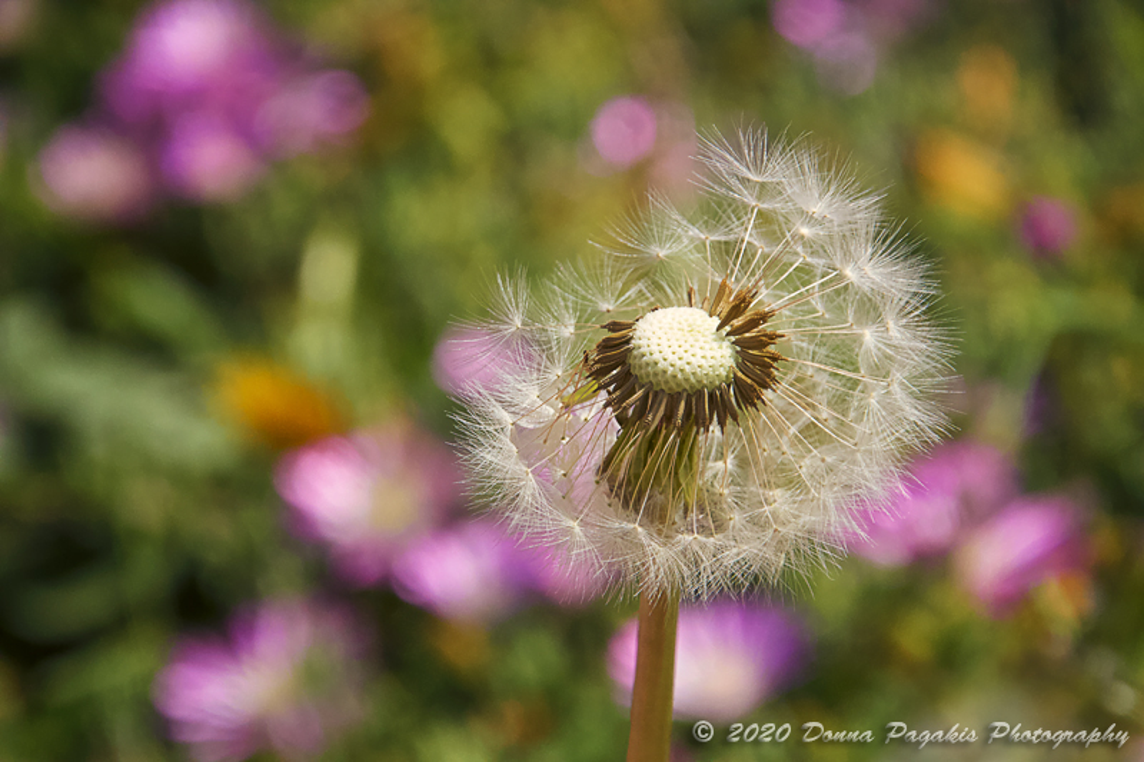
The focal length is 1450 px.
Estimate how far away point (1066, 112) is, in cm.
24.2
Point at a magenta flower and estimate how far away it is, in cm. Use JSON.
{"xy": [721, 658], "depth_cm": 16.9}
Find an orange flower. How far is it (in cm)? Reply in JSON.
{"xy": [275, 403], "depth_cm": 20.5}
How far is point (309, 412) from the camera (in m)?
0.205
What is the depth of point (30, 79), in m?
0.263
